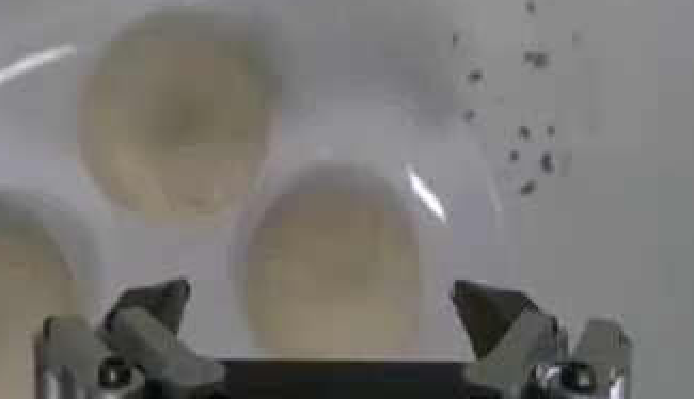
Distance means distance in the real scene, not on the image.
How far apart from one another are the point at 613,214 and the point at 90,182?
0.254 metres

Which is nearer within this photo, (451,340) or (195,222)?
(195,222)

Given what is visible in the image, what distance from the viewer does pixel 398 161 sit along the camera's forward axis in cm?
32.2

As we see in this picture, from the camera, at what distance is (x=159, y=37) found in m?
0.283

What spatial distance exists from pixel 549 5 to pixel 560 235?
0.115 metres

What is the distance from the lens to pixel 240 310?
29.9 centimetres

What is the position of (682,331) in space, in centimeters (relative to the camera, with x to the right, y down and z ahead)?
(17.1, 6.6, 38.1)

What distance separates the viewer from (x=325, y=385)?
16.0 cm

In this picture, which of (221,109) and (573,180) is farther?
(573,180)

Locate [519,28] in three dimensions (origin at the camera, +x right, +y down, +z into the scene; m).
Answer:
(0.085, -0.085, 0.347)

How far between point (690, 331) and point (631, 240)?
2.32 inches

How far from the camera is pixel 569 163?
1.170 ft

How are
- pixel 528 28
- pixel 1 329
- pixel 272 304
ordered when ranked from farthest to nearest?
pixel 528 28
pixel 272 304
pixel 1 329

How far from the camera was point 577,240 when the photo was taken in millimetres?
358

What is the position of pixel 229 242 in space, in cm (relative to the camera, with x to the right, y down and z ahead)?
(-5.0, 1.8, 29.7)

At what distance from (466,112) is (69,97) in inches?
7.05

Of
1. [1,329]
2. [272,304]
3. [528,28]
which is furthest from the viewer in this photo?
[528,28]

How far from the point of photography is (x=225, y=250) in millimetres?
296

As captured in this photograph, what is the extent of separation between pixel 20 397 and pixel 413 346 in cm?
16.6

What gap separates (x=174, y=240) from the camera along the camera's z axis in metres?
0.289

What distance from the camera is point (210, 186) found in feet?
0.962

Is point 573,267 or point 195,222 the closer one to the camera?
point 195,222

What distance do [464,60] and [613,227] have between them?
0.116 metres
